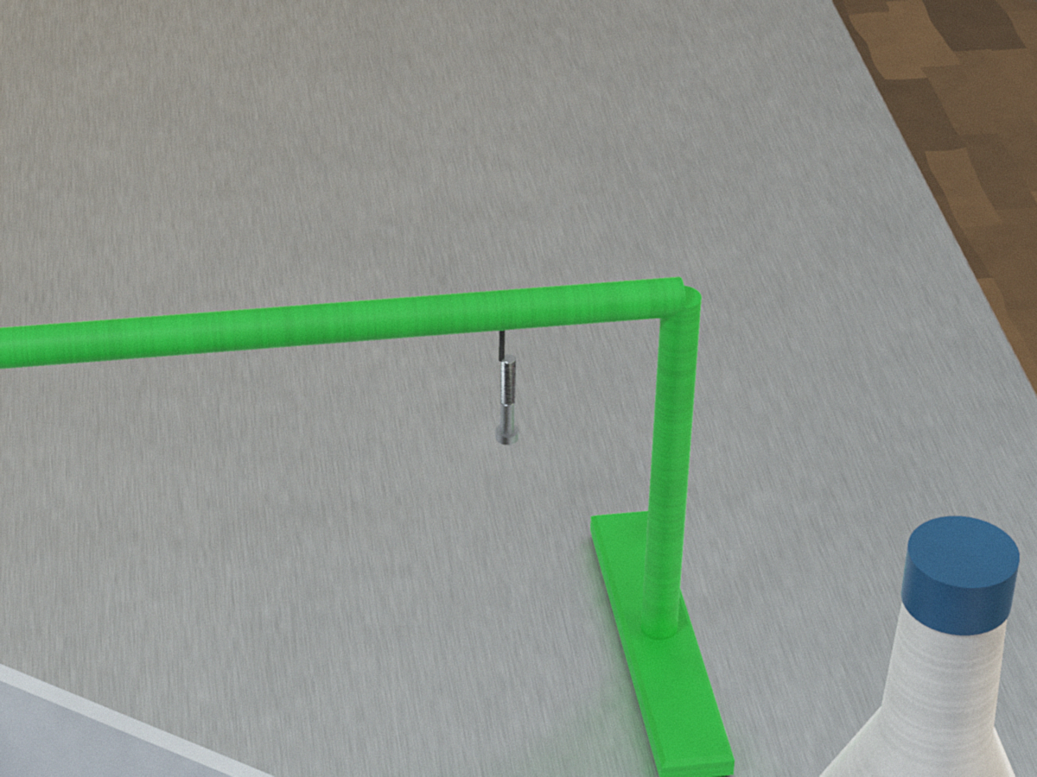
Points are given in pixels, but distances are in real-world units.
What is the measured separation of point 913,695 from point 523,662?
40.2 centimetres

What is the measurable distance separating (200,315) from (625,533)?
26.3 centimetres

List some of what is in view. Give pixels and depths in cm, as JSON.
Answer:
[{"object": "bolt", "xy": [507, 403], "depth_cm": 100.1}]

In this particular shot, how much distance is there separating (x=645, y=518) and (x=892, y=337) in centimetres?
20.7

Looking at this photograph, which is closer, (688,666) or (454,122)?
(688,666)

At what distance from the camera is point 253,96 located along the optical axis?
1466mm

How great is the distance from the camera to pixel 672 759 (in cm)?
102.7

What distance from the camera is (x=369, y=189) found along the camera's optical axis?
1.388m

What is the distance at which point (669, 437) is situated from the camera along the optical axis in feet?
3.343

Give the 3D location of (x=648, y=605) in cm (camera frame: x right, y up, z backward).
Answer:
(5.5, -9.1, -107.5)

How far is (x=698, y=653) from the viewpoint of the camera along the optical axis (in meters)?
1.078

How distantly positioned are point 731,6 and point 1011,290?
1454 millimetres

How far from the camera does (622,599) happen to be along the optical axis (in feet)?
3.623

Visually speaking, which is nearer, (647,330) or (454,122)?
(647,330)

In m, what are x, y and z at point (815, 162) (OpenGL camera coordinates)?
(0.165, 0.125, -1.419)

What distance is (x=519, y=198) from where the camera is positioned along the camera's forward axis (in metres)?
1.383

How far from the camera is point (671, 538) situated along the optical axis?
105.0cm

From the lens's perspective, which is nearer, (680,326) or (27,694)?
(27,694)
